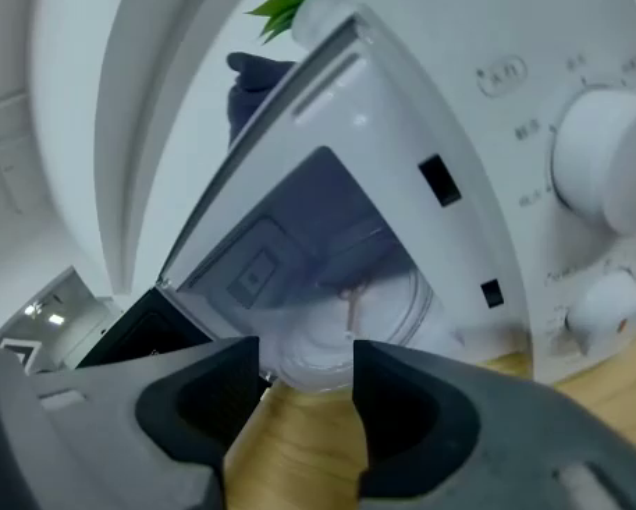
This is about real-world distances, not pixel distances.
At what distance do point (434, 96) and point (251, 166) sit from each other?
0.092 meters

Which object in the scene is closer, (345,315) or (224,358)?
(224,358)

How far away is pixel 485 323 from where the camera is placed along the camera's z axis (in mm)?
119

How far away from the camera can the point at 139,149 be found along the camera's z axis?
20.78 inches

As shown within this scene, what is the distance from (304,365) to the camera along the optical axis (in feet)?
0.852

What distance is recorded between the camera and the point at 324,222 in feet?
1.411

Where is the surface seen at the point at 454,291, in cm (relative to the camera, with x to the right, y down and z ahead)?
(8.0, 2.2, 11.3)

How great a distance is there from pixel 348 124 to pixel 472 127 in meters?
0.049

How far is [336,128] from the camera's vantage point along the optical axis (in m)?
0.081

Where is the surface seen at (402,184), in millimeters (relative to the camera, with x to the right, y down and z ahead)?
(38, -31, 87)

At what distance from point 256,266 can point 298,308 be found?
0.382 ft

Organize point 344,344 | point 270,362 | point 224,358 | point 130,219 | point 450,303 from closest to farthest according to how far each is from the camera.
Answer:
1. point 224,358
2. point 450,303
3. point 344,344
4. point 270,362
5. point 130,219

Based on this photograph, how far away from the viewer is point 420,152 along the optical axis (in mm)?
76

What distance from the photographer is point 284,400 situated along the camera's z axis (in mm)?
287

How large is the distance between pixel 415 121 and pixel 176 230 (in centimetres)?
88.7

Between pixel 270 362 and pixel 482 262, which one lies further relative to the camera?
pixel 270 362

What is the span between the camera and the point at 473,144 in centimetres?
6.6

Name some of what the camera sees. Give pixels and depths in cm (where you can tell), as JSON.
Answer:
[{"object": "white microwave", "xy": [461, 137], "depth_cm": 6.6}, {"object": "round clear glass plate", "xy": [343, 312]}]
